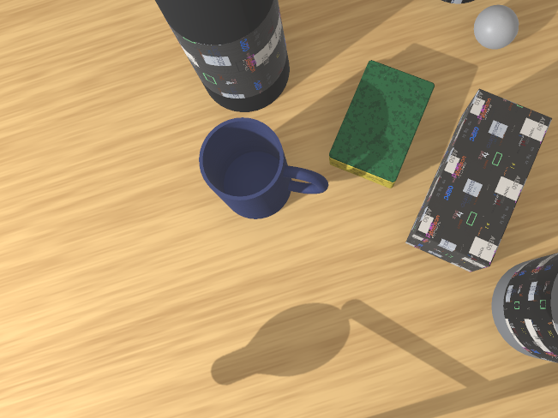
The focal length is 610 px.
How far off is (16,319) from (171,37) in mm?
314

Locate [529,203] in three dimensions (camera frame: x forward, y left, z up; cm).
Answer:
(56.6, -23.3, 0.5)

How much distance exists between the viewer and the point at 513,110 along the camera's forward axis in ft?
1.664

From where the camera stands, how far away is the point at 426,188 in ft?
1.892

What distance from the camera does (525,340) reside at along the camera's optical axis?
483 millimetres

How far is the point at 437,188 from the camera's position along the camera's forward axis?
502 millimetres

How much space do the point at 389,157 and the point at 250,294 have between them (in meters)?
0.180

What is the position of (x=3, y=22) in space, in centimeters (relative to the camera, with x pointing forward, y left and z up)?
(64.5, 28.7, 19.4)

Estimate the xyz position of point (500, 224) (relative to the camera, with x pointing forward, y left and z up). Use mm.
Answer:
(493, -179, -13)

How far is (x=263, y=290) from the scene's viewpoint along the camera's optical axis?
22.62 inches

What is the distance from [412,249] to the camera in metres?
0.568

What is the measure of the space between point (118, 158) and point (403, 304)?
12.15 inches

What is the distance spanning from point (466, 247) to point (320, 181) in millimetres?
130

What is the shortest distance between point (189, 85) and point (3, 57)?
0.198 m

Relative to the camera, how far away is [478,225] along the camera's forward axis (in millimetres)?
494

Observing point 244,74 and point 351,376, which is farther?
point 351,376

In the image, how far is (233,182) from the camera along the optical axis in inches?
23.24

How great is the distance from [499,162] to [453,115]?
0.100 meters

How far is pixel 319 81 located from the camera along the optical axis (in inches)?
23.76
